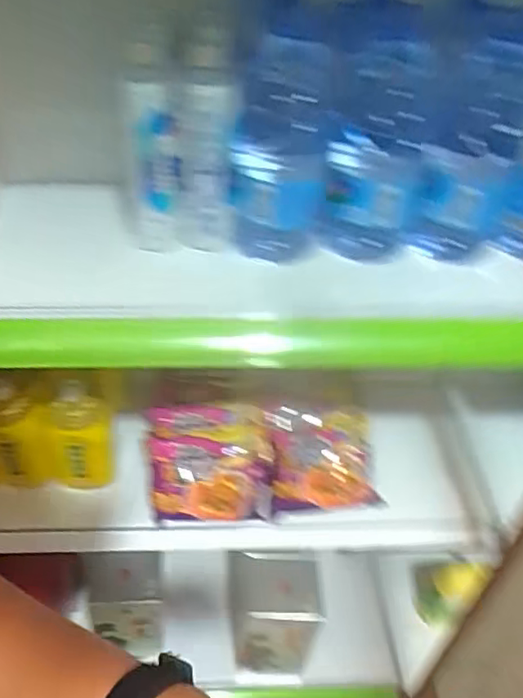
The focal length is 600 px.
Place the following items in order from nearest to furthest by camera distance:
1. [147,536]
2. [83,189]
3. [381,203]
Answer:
[381,203], [83,189], [147,536]

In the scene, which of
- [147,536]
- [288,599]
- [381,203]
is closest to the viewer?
[381,203]

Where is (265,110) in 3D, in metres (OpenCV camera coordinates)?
(0.003, -0.238, 0.619)

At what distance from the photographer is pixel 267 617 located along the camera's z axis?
1.101 meters

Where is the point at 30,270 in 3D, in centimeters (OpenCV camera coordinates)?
(-32.7, -11.0, 84.0)

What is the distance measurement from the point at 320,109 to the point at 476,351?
299 millimetres

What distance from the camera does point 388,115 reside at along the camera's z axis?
640 mm

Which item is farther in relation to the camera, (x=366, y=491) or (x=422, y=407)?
(x=422, y=407)

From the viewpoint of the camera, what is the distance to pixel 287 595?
111.6 cm

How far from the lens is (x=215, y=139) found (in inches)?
25.85

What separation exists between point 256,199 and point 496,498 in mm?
849

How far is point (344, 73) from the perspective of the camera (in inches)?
23.24

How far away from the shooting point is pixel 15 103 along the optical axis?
87.7 cm

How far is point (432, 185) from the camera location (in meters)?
0.692

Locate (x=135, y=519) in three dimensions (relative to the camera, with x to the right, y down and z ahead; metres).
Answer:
(-0.194, 0.262, 0.895)

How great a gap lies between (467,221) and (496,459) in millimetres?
618

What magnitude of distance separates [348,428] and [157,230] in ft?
1.428

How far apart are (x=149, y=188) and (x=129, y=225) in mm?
66

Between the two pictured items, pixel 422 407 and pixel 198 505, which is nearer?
pixel 198 505

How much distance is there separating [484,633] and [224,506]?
16.39 inches

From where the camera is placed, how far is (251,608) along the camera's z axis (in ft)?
3.606

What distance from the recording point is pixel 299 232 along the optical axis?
0.706 m

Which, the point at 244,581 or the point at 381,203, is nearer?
the point at 381,203
